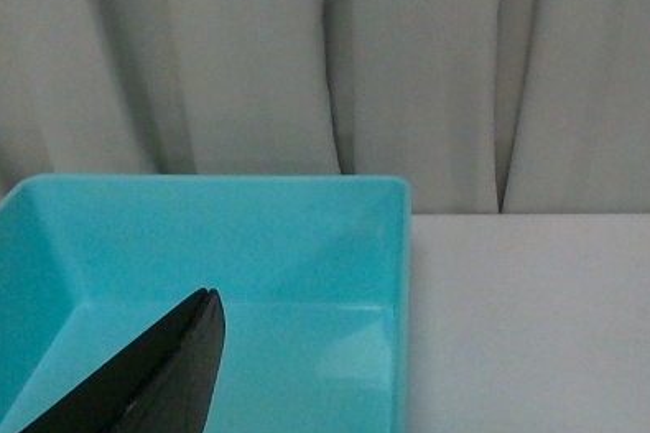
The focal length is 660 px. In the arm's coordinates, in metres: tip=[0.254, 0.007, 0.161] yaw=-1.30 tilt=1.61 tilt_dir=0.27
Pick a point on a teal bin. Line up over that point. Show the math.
Teal bin: pixel (403, 247)
Spot straight below the gripper: below the image
Error right in the image ≈ -0.013 m
Error up in the image ≈ 0.204 m
Image right, in the arm's axes = (cos(yaw), sin(yaw)) = (cos(-1.30), sin(-1.30)) = (0.267, -0.964)
Image up, in the arm's axes = (-sin(yaw), cos(yaw)) = (0.964, 0.267)
Move = error right × image right + error up × image up = -0.013 × (0.267, -0.964) + 0.204 × (0.964, 0.267) = (0.193, 0.067) m
New position = tip + move = (0.254, 0.007) + (0.193, 0.067) = (0.447, 0.074) m
Distance to move = √(0.193² + 0.067²) = 0.204 m
Lined up before moving (within 0.02 m)? 0.204 ≥ 0.02, so no
